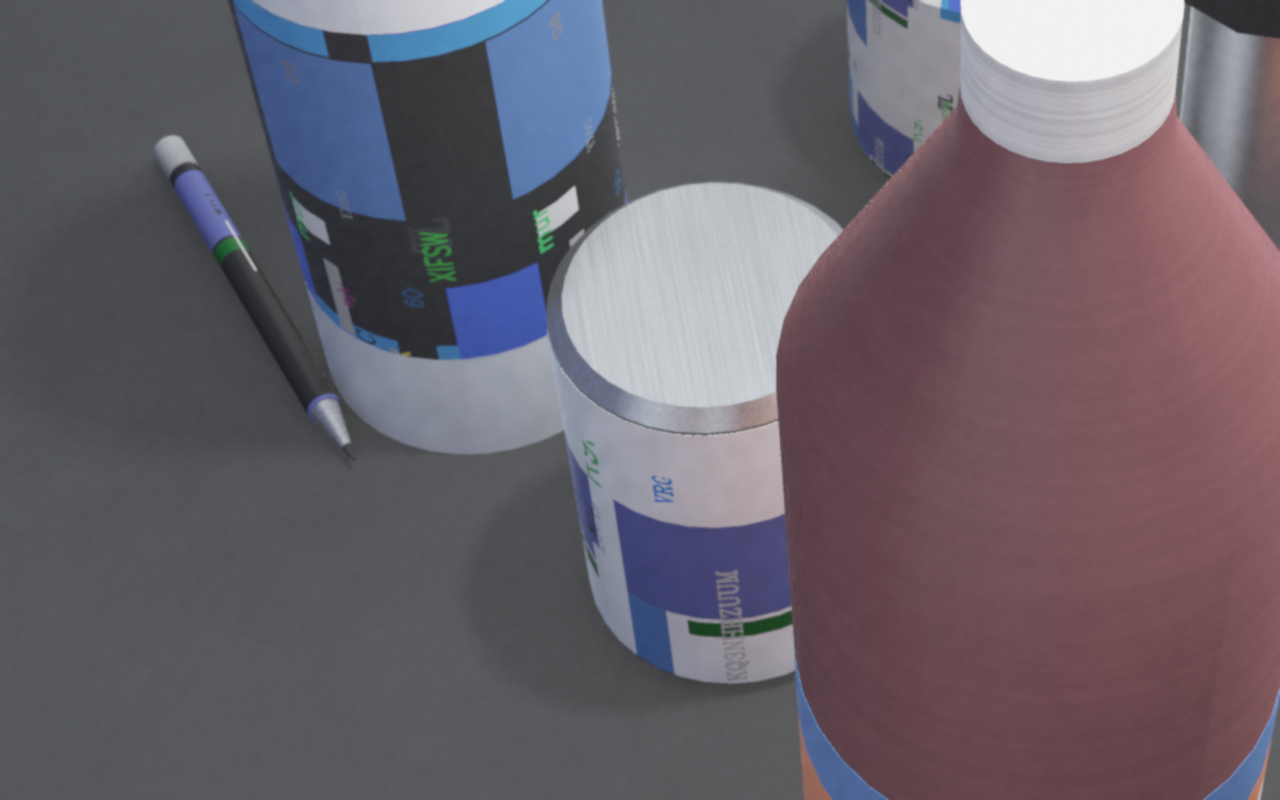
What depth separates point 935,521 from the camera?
1.334 feet

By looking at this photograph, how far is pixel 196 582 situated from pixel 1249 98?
0.30 m

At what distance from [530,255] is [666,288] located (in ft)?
0.23

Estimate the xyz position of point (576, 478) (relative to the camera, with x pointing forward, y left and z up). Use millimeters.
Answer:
(642, 15, -19)

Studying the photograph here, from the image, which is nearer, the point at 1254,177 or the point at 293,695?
the point at 1254,177

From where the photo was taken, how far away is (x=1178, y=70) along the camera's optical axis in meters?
0.79

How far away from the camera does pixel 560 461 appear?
72.1 centimetres

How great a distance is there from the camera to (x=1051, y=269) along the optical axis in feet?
1.26

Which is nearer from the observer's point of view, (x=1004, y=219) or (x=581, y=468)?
(x=1004, y=219)

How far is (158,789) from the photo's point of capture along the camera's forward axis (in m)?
0.67

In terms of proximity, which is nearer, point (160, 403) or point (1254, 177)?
point (1254, 177)

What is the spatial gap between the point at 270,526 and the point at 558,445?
79 millimetres

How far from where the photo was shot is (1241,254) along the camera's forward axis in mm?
401

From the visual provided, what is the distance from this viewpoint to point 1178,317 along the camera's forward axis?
1.283 ft

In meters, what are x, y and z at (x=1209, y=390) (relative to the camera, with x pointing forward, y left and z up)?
(0.398, -0.083, 0.001)

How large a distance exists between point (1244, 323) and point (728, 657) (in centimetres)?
27.7

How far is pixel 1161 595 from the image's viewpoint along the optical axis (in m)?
0.41
